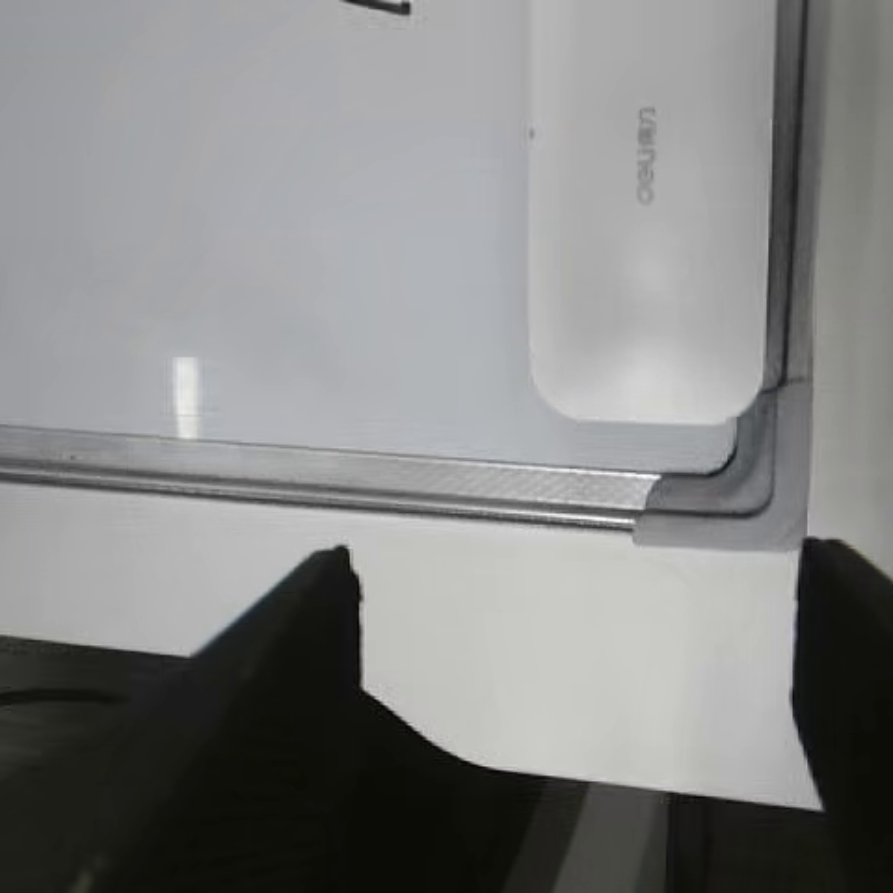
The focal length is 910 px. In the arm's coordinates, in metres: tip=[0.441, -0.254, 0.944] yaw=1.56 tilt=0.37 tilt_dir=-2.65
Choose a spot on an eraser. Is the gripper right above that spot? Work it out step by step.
Eraser: pixel (646, 205)
Going straight down, the gripper lands at: (653, 448)
Gap right in the image: about 0.000 m
Gap up in the image: about 0.066 m
Image right, in the arm's axes = (cos(yaw), sin(yaw)) = (cos(1.56), sin(1.56)) = (0.011, 1.000)
Image up, in the arm's axes = (-sin(yaw), cos(yaw)) = (-1.000, 0.011)
Move = gap right * image right + gap up * image up = 0.000 * (0.011, 1.000) + 0.066 * (-1.000, 0.011) = (-0.066, 0.001) m
Goal = tip + move = (0.441, -0.254) + (-0.066, 0.001) = (0.375, -0.253) m
Distance to move = sqrt((-0.066)^2 + 0.001^2) = 0.066 m
Lined up (within 0.02 m)? 0.066 >= 0.02, so no
